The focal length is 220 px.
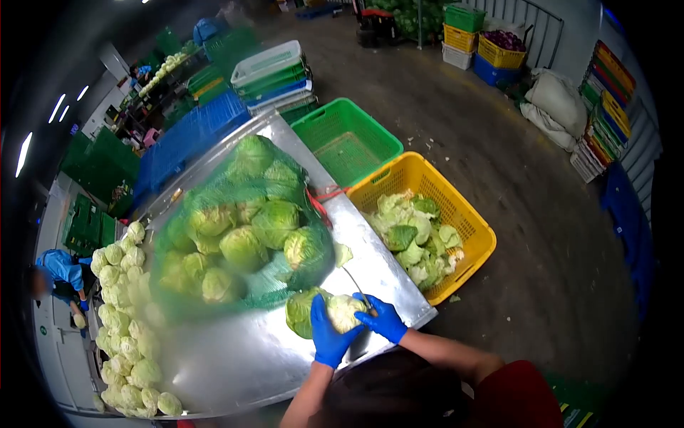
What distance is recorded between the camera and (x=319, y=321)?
0.434 meters

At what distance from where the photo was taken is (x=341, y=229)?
0.681 metres

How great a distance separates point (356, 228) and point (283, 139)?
20.45 inches

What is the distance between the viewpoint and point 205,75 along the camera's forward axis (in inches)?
93.42

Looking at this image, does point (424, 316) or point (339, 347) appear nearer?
point (339, 347)

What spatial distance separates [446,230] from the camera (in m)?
0.969

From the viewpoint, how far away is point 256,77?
1.381 meters

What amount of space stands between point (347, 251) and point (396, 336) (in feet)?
0.961

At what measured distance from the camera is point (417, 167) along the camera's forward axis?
0.993m

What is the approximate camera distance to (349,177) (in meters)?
1.293

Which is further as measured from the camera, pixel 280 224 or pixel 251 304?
pixel 280 224

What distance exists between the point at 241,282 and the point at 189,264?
0.641 ft

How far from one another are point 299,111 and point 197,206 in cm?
155.1

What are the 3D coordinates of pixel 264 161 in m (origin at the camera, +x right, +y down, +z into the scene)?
(-0.218, -0.148, 0.651)

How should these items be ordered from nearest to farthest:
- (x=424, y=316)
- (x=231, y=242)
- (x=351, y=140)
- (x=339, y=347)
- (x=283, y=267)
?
(x=339, y=347) → (x=424, y=316) → (x=231, y=242) → (x=283, y=267) → (x=351, y=140)

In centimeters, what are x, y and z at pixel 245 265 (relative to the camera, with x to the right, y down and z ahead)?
(-27.2, 17.3, 62.1)

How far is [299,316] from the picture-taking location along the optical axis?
577mm

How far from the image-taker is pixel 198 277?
0.557m

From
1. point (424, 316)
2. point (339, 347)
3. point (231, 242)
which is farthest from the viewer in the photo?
point (231, 242)

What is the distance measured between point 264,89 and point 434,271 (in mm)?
1696

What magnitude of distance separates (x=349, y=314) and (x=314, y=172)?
0.523 m

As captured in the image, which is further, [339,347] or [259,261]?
[259,261]

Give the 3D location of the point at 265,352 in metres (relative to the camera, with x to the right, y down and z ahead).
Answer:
(-0.211, 0.440, 0.548)
